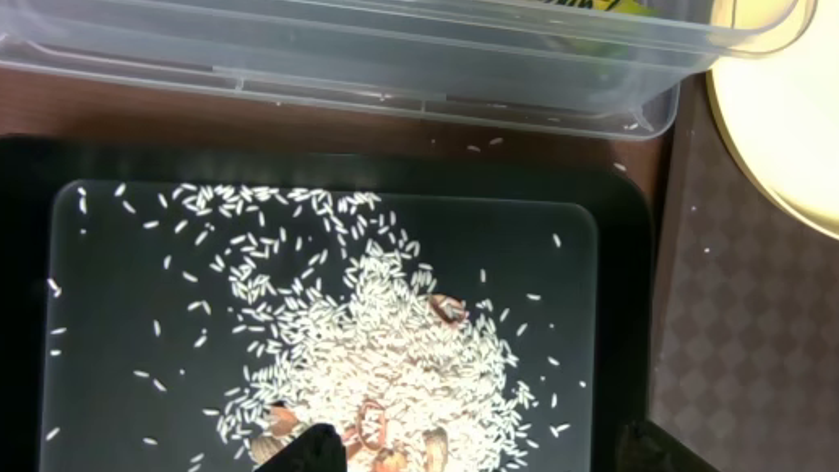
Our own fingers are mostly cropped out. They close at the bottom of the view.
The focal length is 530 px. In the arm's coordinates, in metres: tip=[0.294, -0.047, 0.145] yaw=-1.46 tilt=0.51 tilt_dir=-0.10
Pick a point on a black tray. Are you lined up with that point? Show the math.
Black tray: at (12, 174)
Going straight down, the gripper lands at: (435, 349)
Error right in the picture ≈ -0.169 m
Error up in the picture ≈ 0.071 m
Picture right, in the arm's axes = (cos(yaw), sin(yaw)) = (cos(-1.46), sin(-1.46)) = (0.111, -0.994)
Picture up, in the arm's axes = (-sin(yaw), cos(yaw)) = (0.994, 0.111)
Move = error right × picture right + error up × picture up = -0.169 × (0.111, -0.994) + 0.071 × (0.994, 0.111) = (0.052, 0.176) m
Target = tip + move = (0.294, -0.047) + (0.052, 0.176) = (0.346, 0.129) m
Distance to move = √(0.052² + 0.176²) = 0.184 m
Lined up (within 0.02 m)? 0.184 ≥ 0.02, so no
